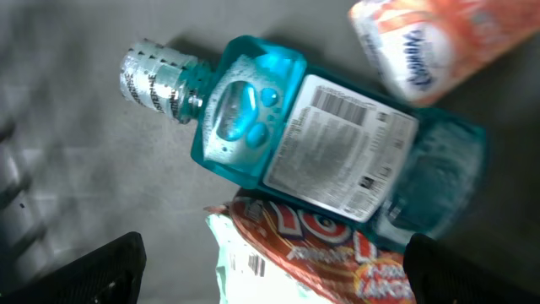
Operator: Which border of the image, left or right, is nearer to the blue mouthwash bottle at 374,161?
Robot: right
Operator: In a per-half count of items, which half's total, right or left, does the blue mouthwash bottle at 374,161 add to?
Robot: right
